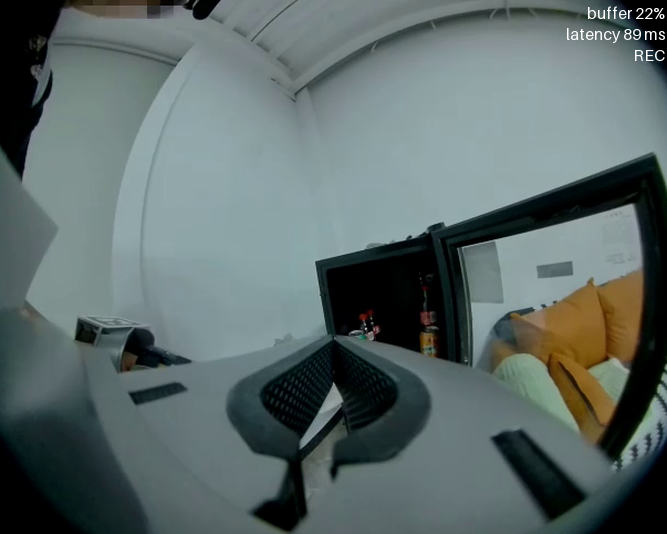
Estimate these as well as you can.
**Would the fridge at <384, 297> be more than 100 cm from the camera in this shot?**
no

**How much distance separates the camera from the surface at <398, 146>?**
The depth is 76.1 cm.

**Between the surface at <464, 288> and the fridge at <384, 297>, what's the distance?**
I'd say 33.4 cm.

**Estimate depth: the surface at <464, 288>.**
27.4 cm from the camera.

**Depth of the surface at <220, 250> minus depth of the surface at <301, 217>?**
Roughly -38.2 cm.

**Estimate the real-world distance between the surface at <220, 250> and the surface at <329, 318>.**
49.6 cm or so.

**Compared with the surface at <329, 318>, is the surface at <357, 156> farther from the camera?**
yes

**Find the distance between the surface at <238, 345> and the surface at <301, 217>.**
roughly 74.5 cm

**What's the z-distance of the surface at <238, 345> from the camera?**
Somewhere near 57.9 cm.

